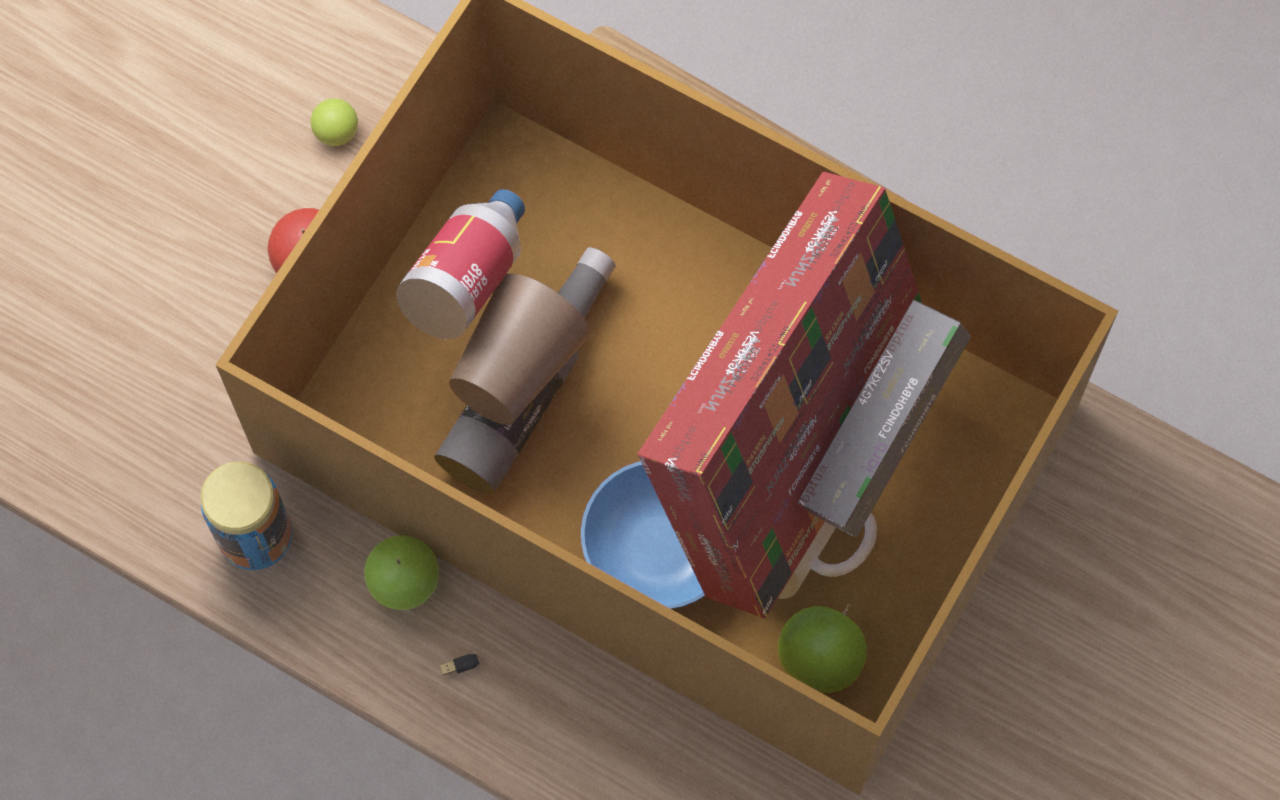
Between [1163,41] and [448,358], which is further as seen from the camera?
[1163,41]

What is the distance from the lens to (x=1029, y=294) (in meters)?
2.28

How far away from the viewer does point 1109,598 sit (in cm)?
237.8

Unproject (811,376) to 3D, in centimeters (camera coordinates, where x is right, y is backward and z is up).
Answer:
(13.5, -219.6, 1.8)

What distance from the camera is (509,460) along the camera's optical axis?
7.806 feet

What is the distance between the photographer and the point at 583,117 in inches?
96.71

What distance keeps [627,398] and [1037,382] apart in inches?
14.05

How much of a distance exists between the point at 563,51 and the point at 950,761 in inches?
26.70

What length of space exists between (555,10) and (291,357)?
3.684 ft

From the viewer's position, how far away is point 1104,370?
322.2 cm

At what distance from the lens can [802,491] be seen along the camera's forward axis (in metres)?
2.24

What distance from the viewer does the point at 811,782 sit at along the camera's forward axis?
7.633ft

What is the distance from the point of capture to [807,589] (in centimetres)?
237.9

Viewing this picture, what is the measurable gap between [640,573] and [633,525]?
43mm

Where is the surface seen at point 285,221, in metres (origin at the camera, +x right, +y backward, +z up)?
(-0.309, -2.435, 0.156)

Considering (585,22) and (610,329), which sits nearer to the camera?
(610,329)

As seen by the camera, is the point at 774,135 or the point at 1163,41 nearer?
the point at 774,135
